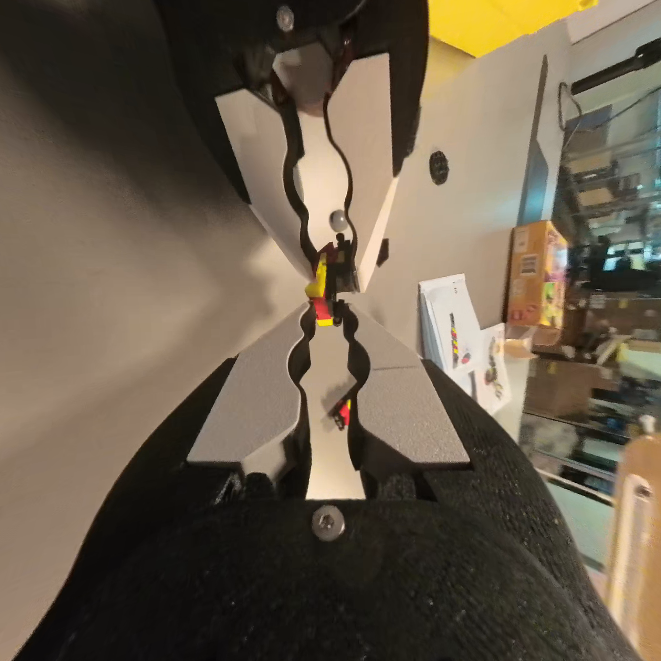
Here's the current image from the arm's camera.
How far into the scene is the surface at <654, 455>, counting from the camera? Its depth is about 12.9 inches.
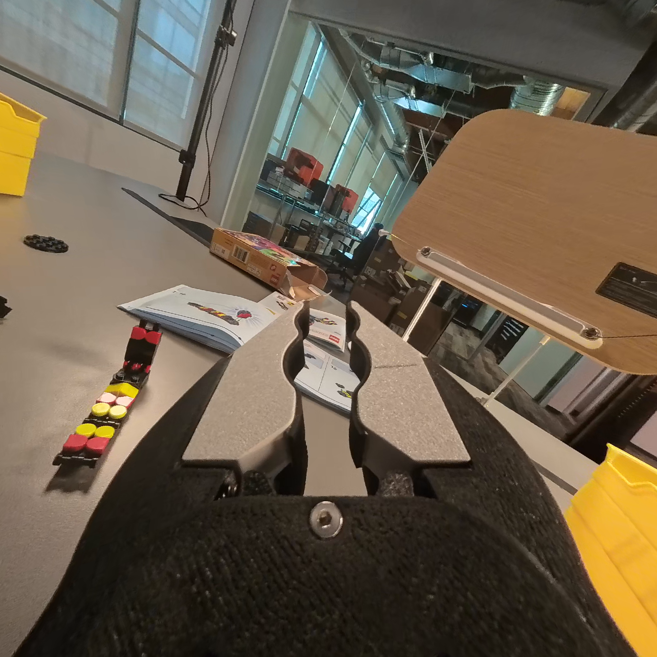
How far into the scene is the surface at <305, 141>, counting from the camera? Its depth is about 171.7 inches.
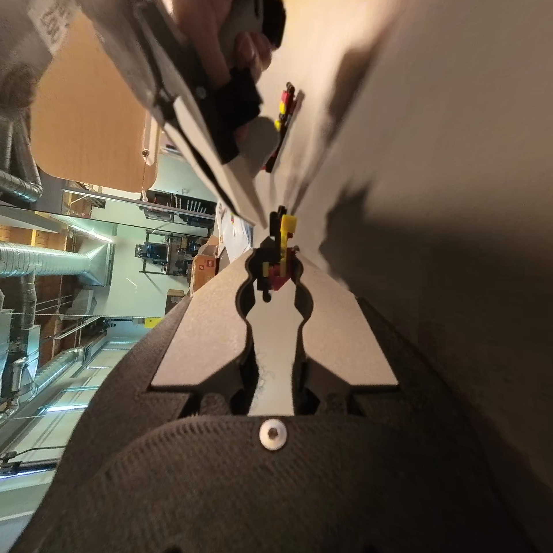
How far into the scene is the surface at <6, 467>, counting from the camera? Its depth is about 21.9 inches.
